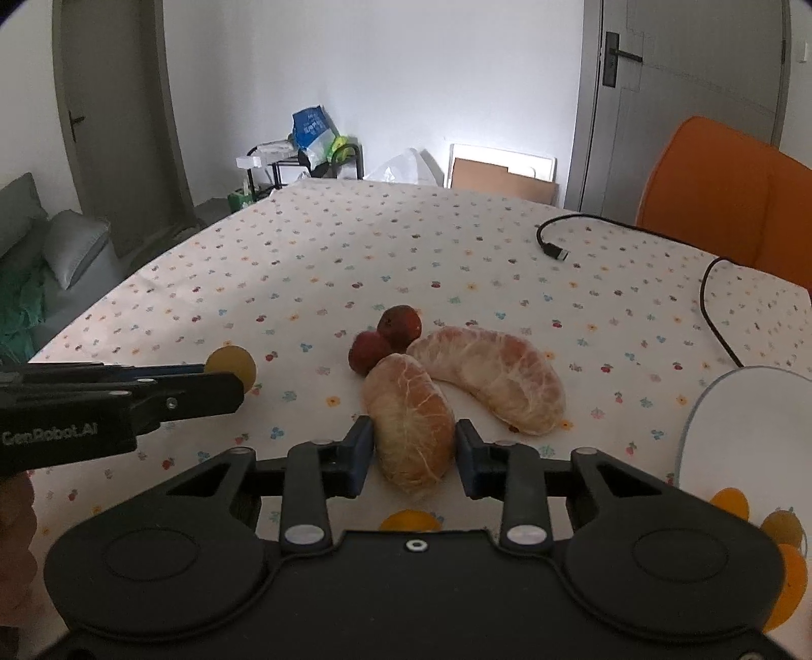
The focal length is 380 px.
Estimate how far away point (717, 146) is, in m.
0.389
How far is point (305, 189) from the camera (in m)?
0.458
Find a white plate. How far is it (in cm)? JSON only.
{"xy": [717, 455], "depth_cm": 13.0}
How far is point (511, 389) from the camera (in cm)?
18.2
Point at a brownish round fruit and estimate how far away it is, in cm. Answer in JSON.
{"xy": [399, 326], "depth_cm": 21.1}
